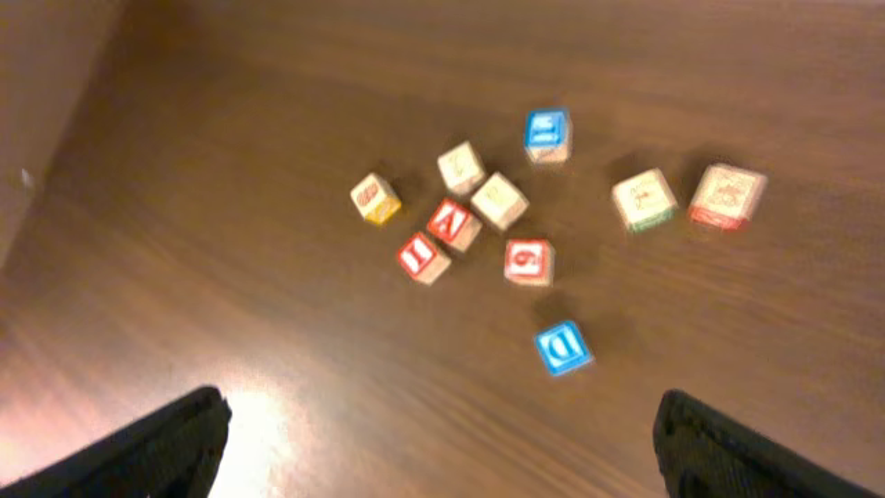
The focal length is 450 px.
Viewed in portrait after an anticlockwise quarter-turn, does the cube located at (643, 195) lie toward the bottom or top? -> top
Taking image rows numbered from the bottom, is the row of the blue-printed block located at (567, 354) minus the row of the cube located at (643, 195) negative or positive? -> negative
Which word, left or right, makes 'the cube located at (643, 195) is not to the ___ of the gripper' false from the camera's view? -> right
